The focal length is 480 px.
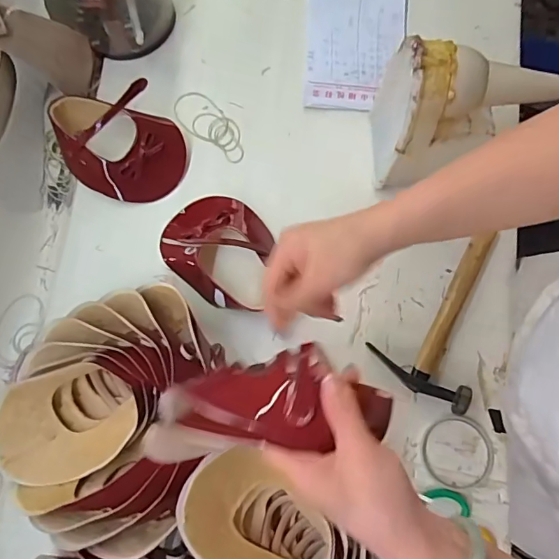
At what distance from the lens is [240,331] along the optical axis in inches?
24.83

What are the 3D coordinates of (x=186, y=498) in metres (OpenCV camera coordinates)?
(-0.094, 0.221, 0.487)

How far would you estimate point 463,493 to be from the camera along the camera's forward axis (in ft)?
1.907

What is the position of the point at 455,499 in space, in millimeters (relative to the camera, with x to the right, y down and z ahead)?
(211, 262, 576)

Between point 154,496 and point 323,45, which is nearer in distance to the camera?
point 154,496

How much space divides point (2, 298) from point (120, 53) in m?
0.385

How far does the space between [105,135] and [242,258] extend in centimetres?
25.2

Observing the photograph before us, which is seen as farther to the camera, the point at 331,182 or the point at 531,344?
the point at 331,182

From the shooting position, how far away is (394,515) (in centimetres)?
30.0

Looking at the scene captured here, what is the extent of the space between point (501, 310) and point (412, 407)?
0.180 m

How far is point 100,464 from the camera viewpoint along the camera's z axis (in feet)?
1.808

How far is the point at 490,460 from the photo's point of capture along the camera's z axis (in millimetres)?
594

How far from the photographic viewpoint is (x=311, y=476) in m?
0.313

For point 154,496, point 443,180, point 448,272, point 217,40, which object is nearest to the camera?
point 443,180

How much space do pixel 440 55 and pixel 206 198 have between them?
339 mm

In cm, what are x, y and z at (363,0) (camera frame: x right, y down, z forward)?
(12.5, -41.6, 71.9)

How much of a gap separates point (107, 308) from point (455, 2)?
0.683 metres

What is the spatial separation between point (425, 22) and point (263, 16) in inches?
9.74

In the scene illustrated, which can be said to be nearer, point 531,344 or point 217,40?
point 531,344

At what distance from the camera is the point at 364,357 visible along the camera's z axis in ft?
2.050

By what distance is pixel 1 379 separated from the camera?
653 millimetres

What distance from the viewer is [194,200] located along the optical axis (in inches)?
26.30

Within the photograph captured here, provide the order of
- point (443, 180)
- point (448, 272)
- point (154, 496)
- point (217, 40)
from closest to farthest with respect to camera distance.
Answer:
point (443, 180), point (154, 496), point (448, 272), point (217, 40)
